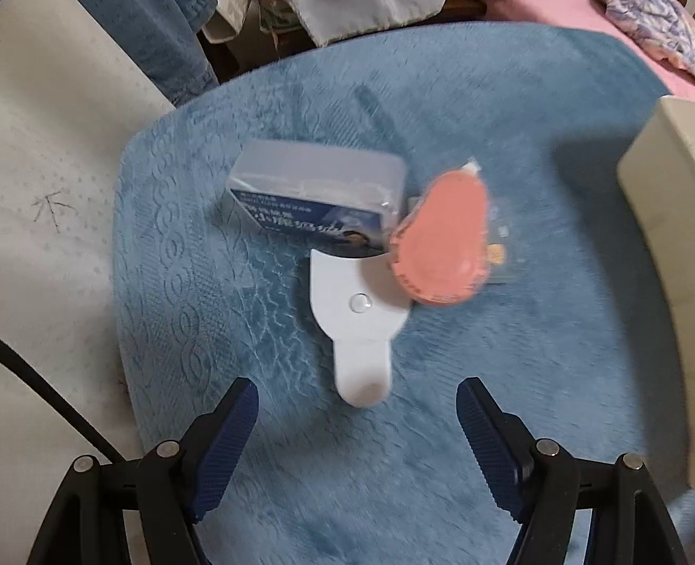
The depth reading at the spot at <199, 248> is 21cm.
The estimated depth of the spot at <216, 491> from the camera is 7cm.
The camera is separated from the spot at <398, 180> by 14cm.
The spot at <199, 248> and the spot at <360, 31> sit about 61cm from each other.
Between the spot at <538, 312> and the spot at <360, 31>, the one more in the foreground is the spot at <538, 312>.
